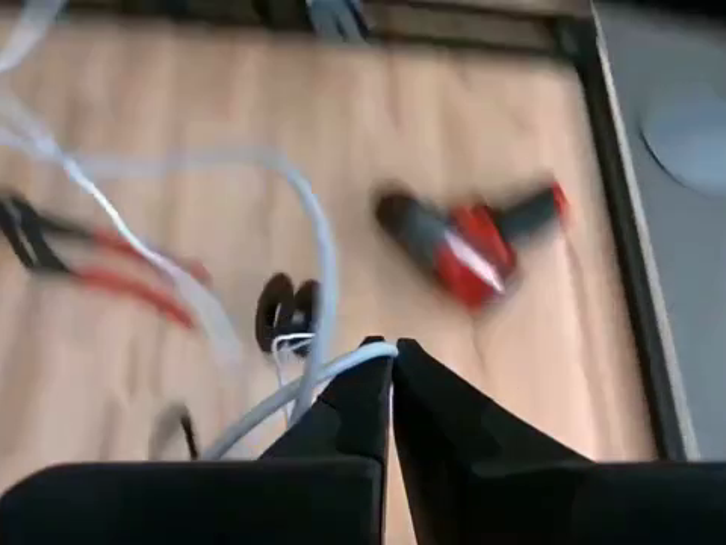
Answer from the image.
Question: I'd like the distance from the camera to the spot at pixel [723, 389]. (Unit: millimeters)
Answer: Approx. 1419 mm.

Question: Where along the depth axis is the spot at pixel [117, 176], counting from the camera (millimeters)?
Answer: Approx. 468 mm.

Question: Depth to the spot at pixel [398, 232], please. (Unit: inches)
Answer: Approx. 18 in.

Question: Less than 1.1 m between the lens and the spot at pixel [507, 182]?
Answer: Yes.

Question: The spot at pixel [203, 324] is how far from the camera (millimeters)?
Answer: Approx. 434 mm.

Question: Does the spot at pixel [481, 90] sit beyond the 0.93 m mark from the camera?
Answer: No.

